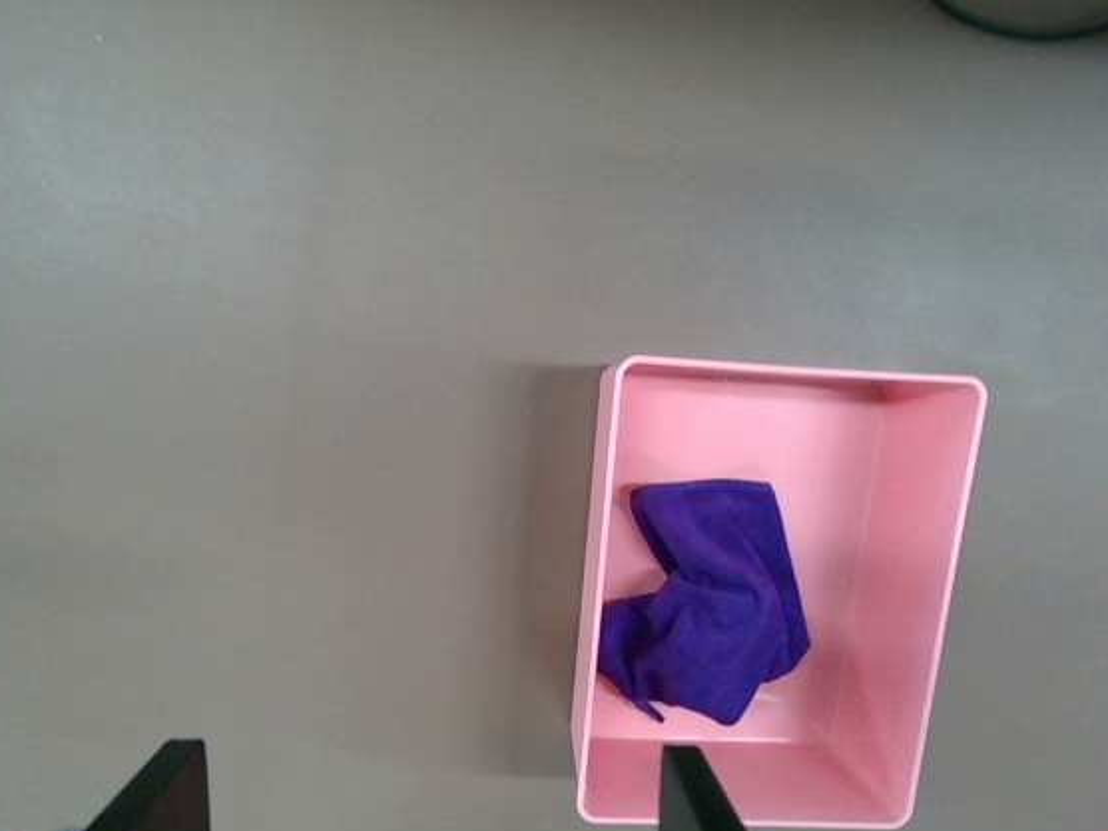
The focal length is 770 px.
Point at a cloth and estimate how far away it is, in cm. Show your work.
Position in the image: (694, 646)
Opposite edges: (699, 712), (713, 482)
Span in the image = sqrt((713 - 699)^2 + (712 - 482)^2) = 230 px
Real span ≈ 17.2 cm
Depth = focal length * real span / span in the image = 770 * 17.2 / 230 = 57.6 cm
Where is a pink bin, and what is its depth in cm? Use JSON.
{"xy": [867, 453], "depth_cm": 59.6}
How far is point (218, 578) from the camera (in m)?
0.59
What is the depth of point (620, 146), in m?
0.55
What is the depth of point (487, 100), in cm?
53.7
